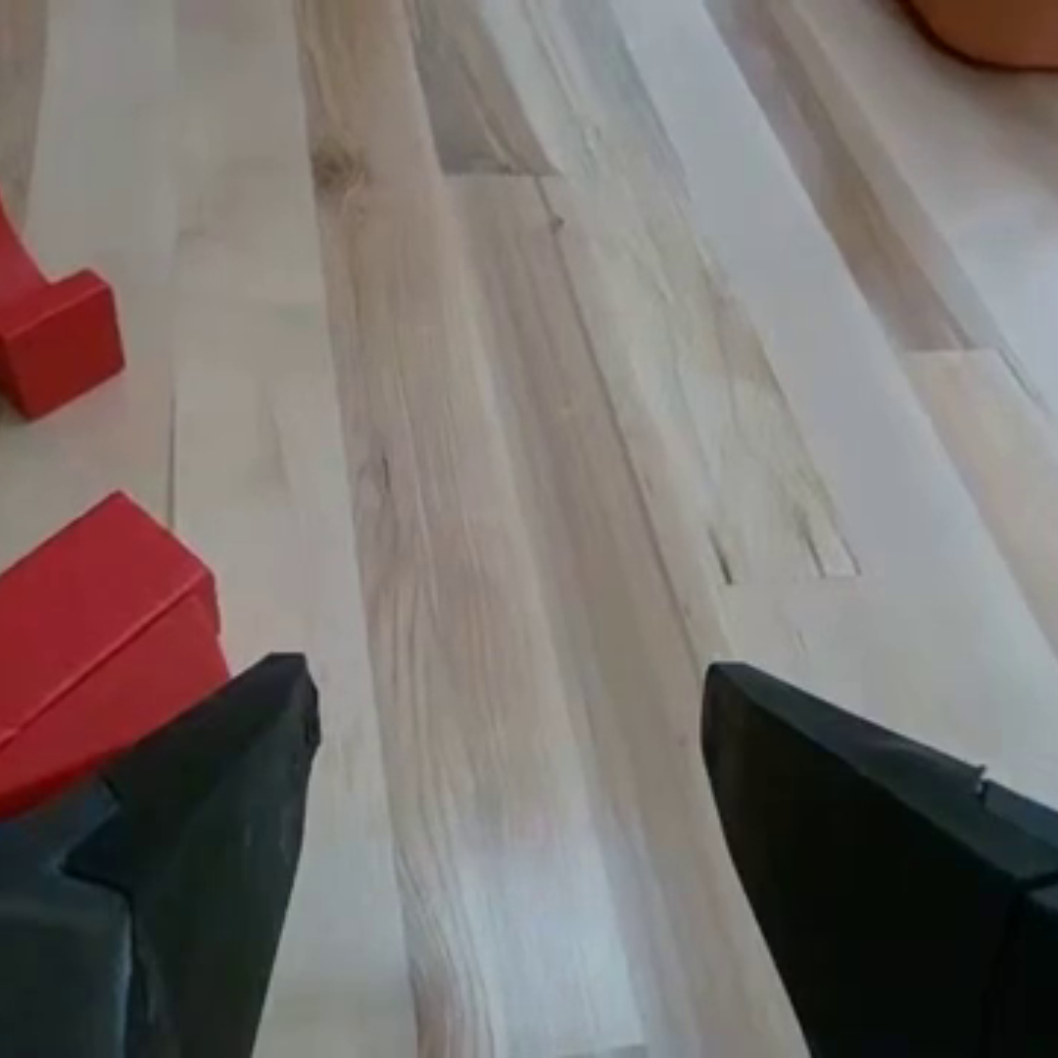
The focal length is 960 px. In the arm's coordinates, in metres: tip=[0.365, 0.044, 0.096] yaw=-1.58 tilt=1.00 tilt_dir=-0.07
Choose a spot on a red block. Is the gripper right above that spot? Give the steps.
Red block: pixel (48, 662)
Spot straight below the gripper: (435, 928)
Gap right in the picture: about -0.075 m
Gap up in the picture: about 0.036 m
Picture right, in the arm's axes = (cos(yaw), sin(yaw)) = (cos(-1.58), sin(-1.58)) = (-0.009, -1.000)
Picture up, in the arm's axes = (-sin(yaw), cos(yaw)) = (1.000, -0.009)
Move = gap right * picture right + gap up * picture up = -0.075 * (-0.009, -1.000) + 0.036 * (1.000, -0.009) = (0.037, 0.075) m
New position = tip + move = (0.365, 0.044) + (0.037, 0.075) = (0.402, 0.119) m
Distance to move = sqrt(0.037^2 + 0.075^2) = 0.084 m
Lined up (within 0.02 m)? 0.084 >= 0.02, so no
